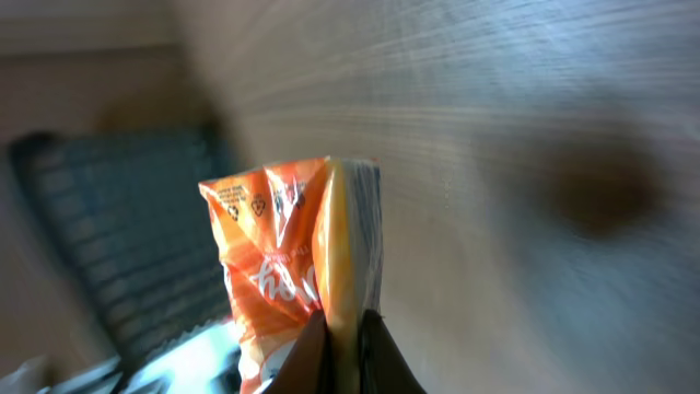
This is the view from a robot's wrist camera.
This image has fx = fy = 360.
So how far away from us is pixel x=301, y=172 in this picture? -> 9.9 cm
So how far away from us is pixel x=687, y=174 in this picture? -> 6.8 cm
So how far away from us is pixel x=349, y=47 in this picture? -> 16.2 cm
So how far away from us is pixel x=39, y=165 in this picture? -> 45.4 cm
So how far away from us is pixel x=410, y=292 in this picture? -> 18.9 cm
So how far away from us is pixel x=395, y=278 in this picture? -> 20.0 cm
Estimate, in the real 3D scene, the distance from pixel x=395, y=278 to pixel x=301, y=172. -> 12.1 cm
